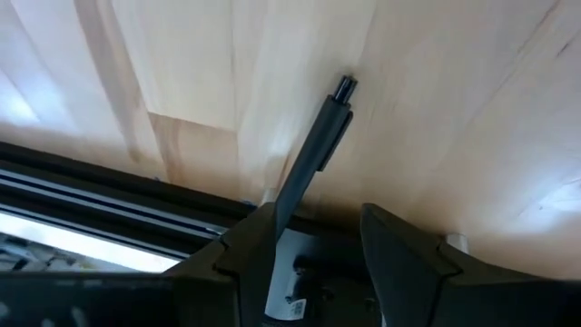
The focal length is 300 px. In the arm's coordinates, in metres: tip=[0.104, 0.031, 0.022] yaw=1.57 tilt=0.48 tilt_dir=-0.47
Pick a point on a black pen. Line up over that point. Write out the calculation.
Black pen: at (318, 150)
Spot straight below the gripper: (332, 159)
Error right in the picture ≈ -0.007 m
Error up in the picture ≈ 0.007 m
Picture right, in the arm's axes = (cos(yaw), sin(yaw)) = (cos(1.57), sin(1.57)) = (0.001, 1.000)
Picture up, in the arm's axes = (-sin(yaw), cos(yaw)) = (-1.000, 0.001)
Move = error right × picture right + error up × picture up = -0.007 × (0.001, 1.000) + 0.007 × (-1.000, 0.001) = (-0.007, -0.007) m
New position = tip + move = (0.104, 0.031) + (-0.007, -0.007) = (0.097, 0.024) m
Length of the move = √((-0.007)² + (-0.007)²) = 0.010 m
Lined up before moving (within 0.02 m)? 0.010 < 0.02, so yes
